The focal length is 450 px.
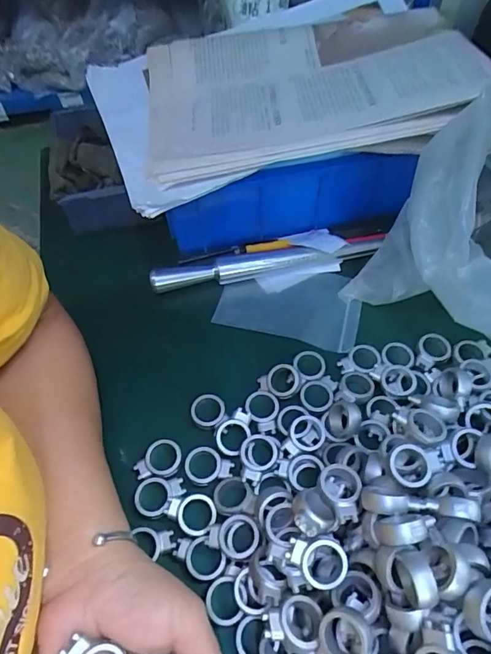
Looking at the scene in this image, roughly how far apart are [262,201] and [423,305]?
0.556ft

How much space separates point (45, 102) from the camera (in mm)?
2303

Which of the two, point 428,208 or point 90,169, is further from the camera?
point 90,169

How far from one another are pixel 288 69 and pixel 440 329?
270 mm

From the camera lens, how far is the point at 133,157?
395 mm

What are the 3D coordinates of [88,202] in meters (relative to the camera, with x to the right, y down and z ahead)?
(-0.152, -0.120, 0.434)

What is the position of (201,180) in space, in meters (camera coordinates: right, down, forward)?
(-0.034, -0.113, 0.347)

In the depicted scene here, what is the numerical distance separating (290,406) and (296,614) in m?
0.13

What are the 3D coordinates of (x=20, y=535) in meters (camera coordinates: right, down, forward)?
(-0.107, 0.099, 0.213)

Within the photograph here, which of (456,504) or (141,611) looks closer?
(141,611)

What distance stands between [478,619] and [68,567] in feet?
0.68

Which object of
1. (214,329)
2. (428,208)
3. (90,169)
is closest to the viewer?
(428,208)

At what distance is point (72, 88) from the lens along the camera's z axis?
7.711 feet

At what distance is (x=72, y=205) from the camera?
0.43m

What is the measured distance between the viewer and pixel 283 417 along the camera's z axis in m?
0.34

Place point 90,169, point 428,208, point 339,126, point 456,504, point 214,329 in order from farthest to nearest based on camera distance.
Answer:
point 90,169 → point 214,329 → point 339,126 → point 428,208 → point 456,504

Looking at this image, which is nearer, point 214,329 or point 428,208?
point 428,208

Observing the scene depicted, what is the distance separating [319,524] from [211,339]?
0.610 feet

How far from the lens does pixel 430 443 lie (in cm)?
28.5

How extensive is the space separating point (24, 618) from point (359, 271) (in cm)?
33.9

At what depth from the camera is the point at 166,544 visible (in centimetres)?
29.3

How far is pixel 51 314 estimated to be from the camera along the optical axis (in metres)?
0.33

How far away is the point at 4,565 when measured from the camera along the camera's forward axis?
20.4 cm
